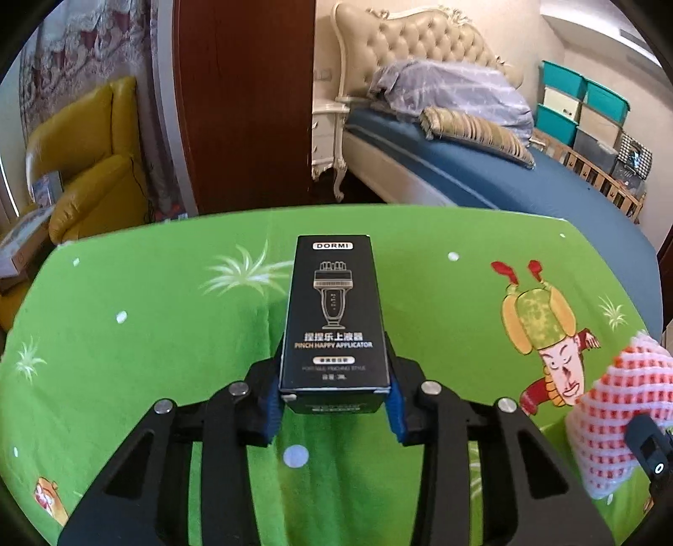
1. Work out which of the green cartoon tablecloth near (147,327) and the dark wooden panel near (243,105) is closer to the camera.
the green cartoon tablecloth
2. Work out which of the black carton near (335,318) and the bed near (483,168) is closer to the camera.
the black carton
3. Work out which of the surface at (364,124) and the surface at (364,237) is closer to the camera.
the surface at (364,237)
